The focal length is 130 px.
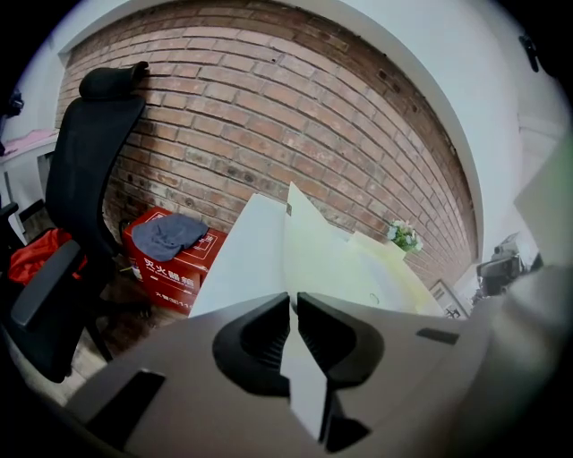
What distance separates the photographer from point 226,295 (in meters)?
0.144

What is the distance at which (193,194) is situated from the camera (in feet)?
1.486

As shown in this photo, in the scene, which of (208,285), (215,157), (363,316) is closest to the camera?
(363,316)

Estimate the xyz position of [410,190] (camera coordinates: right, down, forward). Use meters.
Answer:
(0.577, -0.178, 0.505)

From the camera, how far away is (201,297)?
5.09 inches

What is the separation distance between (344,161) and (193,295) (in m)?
0.770

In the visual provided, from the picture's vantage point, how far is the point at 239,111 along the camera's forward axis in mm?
336

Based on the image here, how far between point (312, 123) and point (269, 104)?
0.487 feet

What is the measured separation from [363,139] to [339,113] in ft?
0.413

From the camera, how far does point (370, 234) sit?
610mm

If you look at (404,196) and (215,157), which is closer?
(215,157)

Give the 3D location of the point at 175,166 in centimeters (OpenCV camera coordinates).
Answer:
(-43.0, -23.2, 39.3)

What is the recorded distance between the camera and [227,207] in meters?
0.491

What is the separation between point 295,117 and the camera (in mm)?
360

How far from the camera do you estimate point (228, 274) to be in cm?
16.9

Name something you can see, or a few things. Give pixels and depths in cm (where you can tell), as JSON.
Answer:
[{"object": "black chair", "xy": [89, 170]}, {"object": "red box", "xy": [174, 281], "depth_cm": 40.3}]

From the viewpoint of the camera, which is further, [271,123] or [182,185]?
[182,185]

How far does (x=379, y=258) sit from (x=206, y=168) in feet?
2.442
